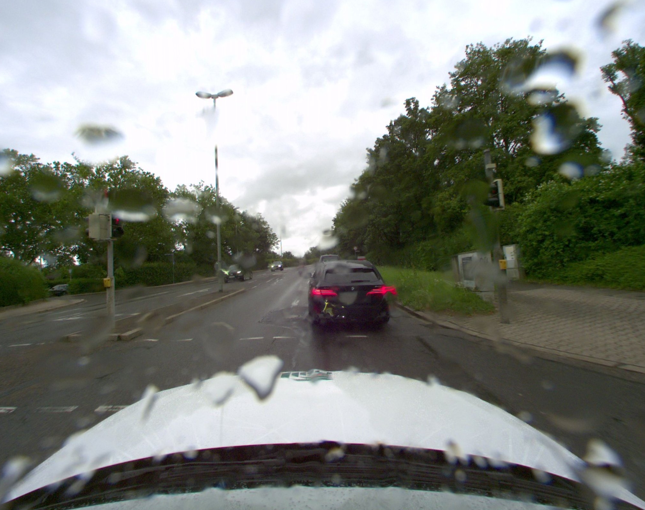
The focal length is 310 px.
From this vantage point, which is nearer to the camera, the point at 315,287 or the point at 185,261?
the point at 315,287

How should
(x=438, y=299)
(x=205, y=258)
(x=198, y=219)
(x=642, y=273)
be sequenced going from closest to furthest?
(x=438, y=299) < (x=642, y=273) < (x=205, y=258) < (x=198, y=219)

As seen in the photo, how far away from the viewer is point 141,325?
7046mm

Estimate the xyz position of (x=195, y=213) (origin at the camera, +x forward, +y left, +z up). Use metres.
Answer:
(43.04, 18.20, 5.83)

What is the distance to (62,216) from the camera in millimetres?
27095

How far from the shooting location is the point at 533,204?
13015 mm

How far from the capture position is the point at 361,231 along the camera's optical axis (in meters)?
32.8

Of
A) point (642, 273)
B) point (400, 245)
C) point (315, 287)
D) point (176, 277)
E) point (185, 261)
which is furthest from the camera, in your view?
point (185, 261)

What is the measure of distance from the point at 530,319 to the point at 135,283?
1392 inches

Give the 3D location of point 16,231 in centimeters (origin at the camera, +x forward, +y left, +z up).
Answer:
(3303, 3485, 266)

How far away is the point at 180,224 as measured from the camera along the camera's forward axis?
4263 cm

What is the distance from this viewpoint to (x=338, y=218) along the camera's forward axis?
6170cm

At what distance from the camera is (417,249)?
950 inches

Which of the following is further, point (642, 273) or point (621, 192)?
point (621, 192)

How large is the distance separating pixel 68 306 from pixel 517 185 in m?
23.8

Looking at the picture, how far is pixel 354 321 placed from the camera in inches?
242

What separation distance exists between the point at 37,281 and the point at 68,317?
32.8 feet

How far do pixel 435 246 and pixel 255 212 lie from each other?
56.8 metres

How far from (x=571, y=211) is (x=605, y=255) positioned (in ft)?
6.81

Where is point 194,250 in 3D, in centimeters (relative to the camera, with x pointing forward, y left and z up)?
(3997, 1705, 61)

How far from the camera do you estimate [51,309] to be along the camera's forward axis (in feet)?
46.3

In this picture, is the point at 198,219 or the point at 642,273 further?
the point at 198,219

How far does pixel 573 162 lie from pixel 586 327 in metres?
15.9
